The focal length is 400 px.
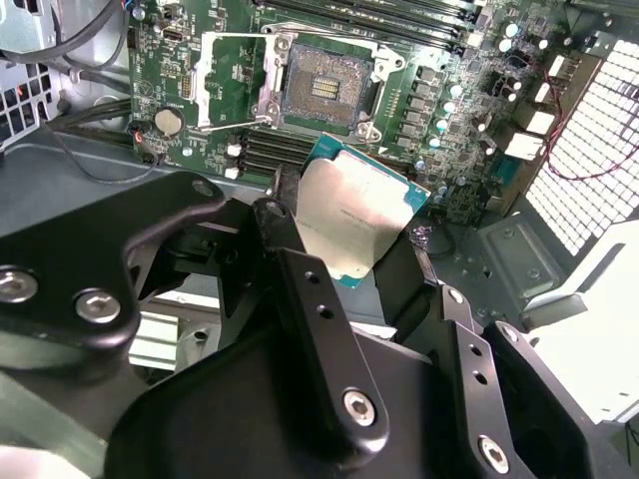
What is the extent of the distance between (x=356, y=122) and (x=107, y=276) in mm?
263

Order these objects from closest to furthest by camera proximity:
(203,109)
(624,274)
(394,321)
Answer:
(394,321) < (624,274) < (203,109)

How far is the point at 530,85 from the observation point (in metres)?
0.28

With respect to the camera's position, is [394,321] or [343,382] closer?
[343,382]

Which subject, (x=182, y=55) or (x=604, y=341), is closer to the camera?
(x=604, y=341)

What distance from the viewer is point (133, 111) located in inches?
12.03

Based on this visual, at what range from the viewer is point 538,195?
281mm

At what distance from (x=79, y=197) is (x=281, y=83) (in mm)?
165

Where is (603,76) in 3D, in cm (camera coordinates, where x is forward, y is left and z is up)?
(24.0, -17.5, 9.9)

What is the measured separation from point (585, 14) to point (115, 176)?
348 millimetres

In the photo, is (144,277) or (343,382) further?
(144,277)

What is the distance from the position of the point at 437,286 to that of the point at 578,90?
22.1 cm

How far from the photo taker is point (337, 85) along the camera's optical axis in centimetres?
28.7

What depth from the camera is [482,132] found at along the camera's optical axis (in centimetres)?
30.7

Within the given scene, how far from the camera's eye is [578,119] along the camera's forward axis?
0.836ft

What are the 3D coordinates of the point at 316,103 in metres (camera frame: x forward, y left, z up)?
(0.295, 0.001, 0.100)

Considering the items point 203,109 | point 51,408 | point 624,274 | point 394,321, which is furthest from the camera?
point 203,109

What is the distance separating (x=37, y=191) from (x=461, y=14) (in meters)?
0.31

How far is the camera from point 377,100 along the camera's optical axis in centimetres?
29.3

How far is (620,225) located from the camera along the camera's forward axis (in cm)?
19.7

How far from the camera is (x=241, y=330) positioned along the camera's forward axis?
9.4 cm

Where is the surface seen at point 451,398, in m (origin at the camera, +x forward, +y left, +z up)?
(0.078, -0.027, -0.032)

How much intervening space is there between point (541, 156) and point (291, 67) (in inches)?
7.57
